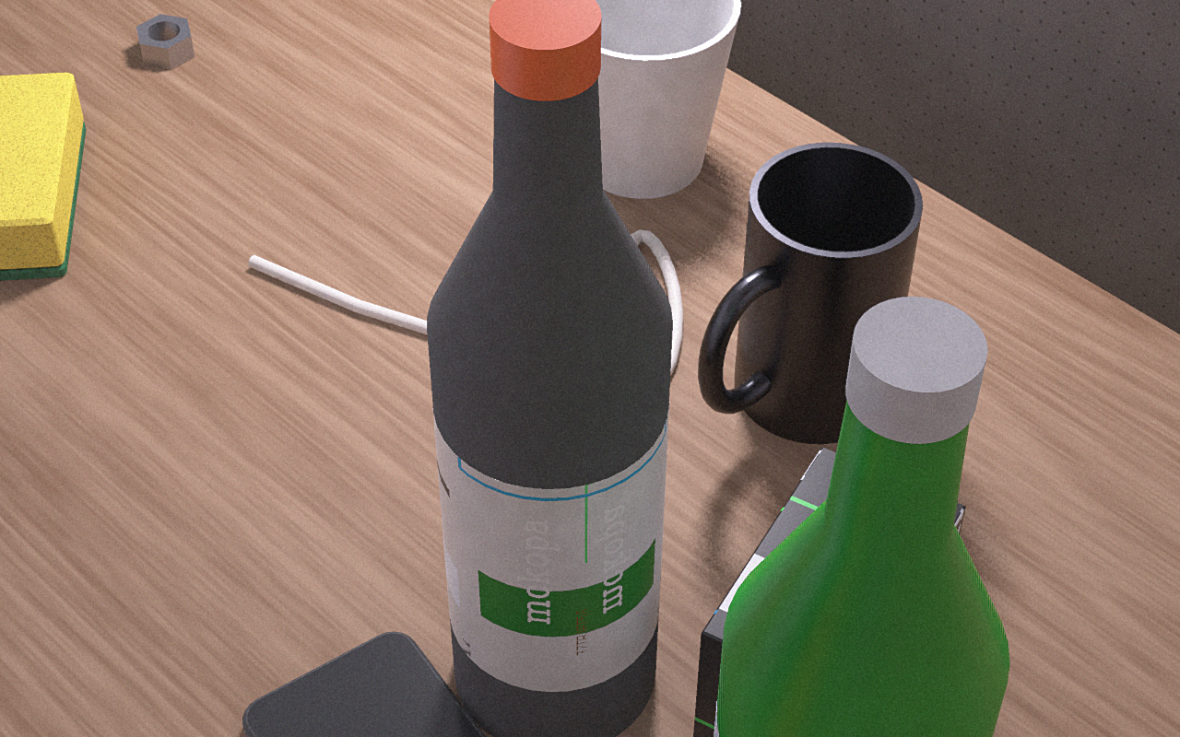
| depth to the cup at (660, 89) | 86.7 centimetres |
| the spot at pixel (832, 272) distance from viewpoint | 75.0 centimetres |
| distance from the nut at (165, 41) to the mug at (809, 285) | 39.6 centimetres |
